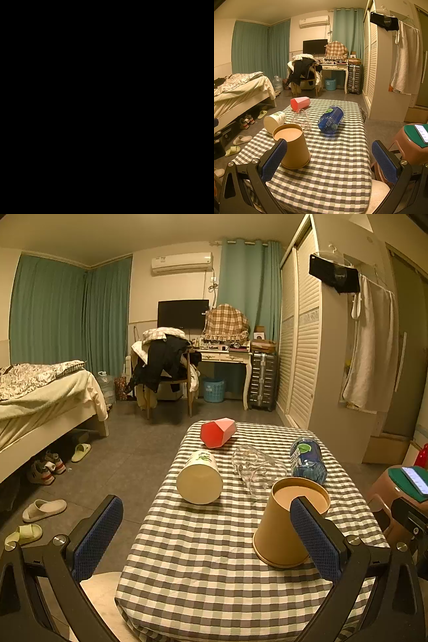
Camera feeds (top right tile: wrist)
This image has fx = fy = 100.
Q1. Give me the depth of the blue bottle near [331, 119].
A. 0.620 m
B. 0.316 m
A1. B. 0.316 m

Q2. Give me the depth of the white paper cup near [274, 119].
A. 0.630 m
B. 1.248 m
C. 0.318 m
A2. C. 0.318 m

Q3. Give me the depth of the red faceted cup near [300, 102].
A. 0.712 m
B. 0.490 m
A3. B. 0.490 m

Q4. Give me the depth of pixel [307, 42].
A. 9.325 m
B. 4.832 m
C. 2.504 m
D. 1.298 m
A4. C. 2.504 m

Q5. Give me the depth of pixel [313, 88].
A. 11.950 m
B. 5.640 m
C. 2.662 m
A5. C. 2.662 m

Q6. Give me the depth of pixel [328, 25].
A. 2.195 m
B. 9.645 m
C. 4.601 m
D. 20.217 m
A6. A. 2.195 m

